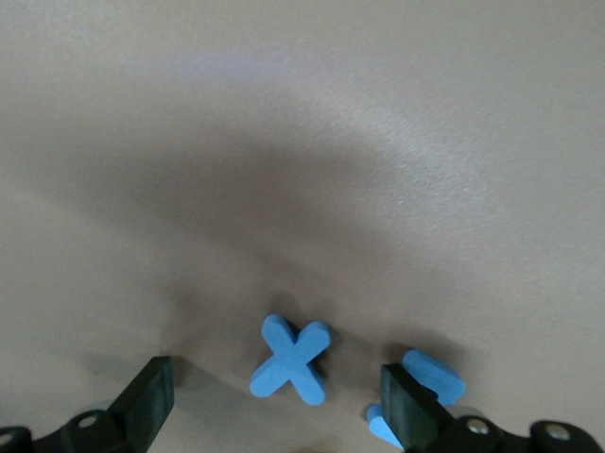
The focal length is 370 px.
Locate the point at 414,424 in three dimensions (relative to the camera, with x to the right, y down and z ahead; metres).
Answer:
(0.034, 0.061, 0.113)

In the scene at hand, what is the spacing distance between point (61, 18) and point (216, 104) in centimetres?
5.9

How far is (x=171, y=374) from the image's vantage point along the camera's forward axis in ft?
0.48

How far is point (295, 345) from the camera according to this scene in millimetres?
133

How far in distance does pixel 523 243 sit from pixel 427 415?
7.0cm

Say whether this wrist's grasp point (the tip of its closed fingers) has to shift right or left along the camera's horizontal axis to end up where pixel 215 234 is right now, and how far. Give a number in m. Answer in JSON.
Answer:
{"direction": "left", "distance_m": 0.022}

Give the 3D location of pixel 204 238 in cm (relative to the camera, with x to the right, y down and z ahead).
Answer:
(-3.6, 0.4, 13.4)

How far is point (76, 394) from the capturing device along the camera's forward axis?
0.14 meters

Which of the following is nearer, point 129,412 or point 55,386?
point 129,412

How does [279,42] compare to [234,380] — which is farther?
[234,380]

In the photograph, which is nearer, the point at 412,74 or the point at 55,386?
the point at 412,74

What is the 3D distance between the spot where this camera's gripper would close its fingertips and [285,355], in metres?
0.03

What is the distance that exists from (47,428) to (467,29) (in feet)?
0.72

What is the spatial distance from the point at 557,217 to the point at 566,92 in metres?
0.04

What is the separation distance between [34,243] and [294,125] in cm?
10.6

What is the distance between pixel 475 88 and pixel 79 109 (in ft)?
0.45

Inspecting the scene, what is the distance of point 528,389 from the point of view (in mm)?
140

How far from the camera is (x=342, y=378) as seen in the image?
0.465 ft

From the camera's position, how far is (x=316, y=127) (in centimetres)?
12.6

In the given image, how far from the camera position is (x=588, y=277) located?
0.13 meters

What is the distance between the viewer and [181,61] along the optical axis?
12.4cm

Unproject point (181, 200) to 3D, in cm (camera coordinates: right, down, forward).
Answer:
(-4.4, -1.0, 13.1)

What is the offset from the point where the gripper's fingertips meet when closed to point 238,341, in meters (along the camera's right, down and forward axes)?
(-0.014, -0.016, -0.024)

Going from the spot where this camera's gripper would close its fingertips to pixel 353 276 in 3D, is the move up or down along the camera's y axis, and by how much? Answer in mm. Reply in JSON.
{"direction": "up", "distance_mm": 42}

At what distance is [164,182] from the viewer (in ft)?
0.43
